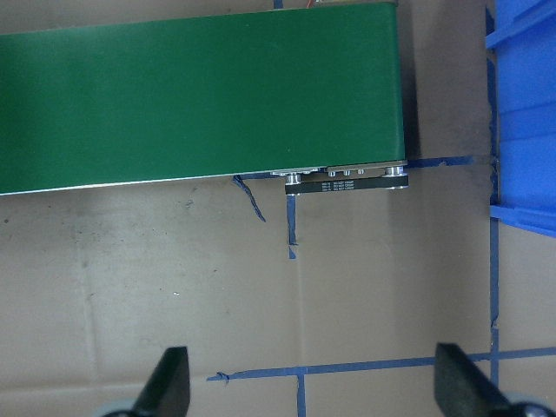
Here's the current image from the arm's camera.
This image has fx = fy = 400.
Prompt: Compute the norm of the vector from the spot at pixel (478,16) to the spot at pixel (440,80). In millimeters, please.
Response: 82

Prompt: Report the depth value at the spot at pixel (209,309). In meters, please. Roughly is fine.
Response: 0.48

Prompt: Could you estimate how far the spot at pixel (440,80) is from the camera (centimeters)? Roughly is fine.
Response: 46

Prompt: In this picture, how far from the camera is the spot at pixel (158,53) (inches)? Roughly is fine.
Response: 15

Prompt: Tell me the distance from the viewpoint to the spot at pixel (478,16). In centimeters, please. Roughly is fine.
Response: 45

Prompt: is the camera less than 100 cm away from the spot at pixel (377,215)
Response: Yes

